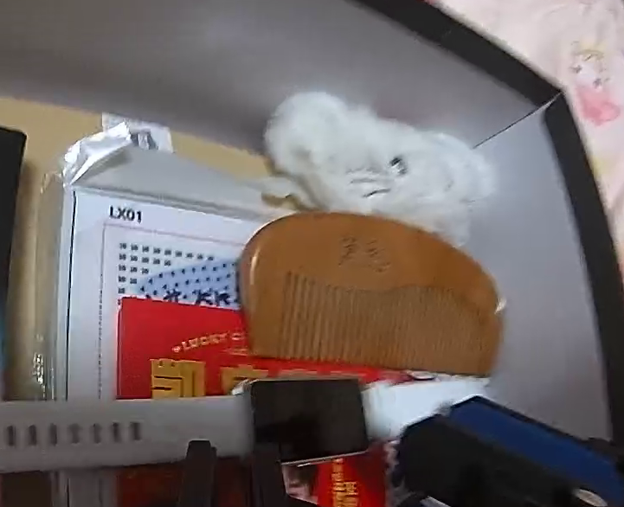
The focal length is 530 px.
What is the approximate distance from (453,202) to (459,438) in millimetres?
108

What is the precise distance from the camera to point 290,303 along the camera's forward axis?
156 millimetres

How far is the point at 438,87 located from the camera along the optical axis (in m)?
0.201

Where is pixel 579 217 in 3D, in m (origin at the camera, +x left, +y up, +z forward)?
(-0.109, 0.017, 0.198)

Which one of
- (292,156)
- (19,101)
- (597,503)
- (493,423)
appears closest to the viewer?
(597,503)

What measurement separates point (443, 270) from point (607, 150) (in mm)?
268

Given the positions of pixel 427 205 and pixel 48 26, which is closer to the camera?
pixel 48 26

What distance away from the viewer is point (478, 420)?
13.5cm

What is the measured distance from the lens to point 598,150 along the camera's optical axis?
14.41 inches

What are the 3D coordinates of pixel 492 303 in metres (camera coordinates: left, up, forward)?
(-0.076, -0.019, 0.214)

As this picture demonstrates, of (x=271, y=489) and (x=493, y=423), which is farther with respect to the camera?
(x=493, y=423)

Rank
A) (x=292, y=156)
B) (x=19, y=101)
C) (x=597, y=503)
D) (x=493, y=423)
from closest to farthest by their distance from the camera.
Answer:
(x=597, y=503) → (x=493, y=423) → (x=19, y=101) → (x=292, y=156)

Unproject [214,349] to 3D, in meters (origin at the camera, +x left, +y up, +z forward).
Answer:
(0.027, -0.026, 0.144)

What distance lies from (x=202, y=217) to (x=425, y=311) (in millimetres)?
85

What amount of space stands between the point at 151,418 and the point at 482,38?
167 mm

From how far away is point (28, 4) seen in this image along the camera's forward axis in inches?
5.23

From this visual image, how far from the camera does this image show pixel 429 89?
0.200 m

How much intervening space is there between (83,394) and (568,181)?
0.196m

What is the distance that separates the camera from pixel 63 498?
107mm

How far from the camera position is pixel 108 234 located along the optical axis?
0.140 m

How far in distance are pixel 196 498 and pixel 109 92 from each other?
143 mm

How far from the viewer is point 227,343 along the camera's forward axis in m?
0.147

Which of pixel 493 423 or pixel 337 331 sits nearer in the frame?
pixel 493 423
